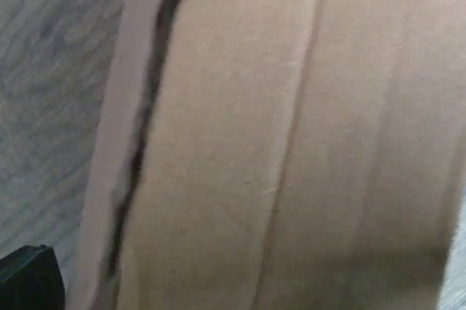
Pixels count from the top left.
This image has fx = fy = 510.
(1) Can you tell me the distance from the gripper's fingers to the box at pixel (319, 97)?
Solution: about 3.6 cm
